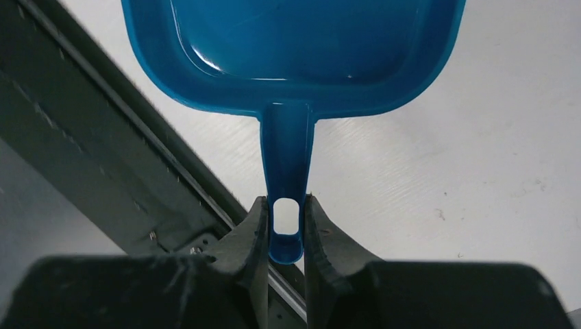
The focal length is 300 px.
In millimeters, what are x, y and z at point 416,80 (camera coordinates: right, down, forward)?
(48, -32, 111)

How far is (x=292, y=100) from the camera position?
0.112m

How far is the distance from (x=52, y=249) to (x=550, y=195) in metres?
0.574

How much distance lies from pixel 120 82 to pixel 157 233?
0.174m

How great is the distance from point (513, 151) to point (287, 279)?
10.96 inches

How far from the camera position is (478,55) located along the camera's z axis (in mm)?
247

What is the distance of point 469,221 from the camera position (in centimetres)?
30.5

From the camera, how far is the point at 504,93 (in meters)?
0.256

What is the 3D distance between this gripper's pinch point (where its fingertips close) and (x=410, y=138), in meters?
0.180

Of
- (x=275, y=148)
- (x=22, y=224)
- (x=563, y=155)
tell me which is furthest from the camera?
(x=22, y=224)

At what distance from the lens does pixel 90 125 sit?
1.001 feet

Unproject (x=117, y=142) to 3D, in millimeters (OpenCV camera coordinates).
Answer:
(-179, -22, 311)

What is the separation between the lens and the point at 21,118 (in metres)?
0.309

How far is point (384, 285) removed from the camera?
33mm

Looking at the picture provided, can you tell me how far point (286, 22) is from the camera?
0.376 ft

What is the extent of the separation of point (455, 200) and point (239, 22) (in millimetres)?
279

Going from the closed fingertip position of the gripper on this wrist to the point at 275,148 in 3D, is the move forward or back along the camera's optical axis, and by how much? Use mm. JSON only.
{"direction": "back", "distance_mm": 32}

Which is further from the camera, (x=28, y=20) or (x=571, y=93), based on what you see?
(x=28, y=20)

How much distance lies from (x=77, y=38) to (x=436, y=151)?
35.5 cm

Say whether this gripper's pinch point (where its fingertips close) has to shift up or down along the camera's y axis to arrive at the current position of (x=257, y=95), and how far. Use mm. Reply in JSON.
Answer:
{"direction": "up", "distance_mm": 44}

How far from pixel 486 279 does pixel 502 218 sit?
337 mm

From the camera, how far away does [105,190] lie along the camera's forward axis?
0.334 metres

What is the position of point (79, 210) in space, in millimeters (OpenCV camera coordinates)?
(-247, 55, 349)

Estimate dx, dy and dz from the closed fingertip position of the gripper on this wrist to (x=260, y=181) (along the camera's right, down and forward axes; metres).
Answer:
(-0.028, 0.000, 0.160)

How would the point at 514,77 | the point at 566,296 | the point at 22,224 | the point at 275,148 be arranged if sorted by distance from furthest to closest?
the point at 22,224, the point at 566,296, the point at 514,77, the point at 275,148

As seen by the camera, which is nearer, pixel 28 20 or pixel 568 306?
pixel 28 20

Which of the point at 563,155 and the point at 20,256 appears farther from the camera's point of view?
the point at 20,256
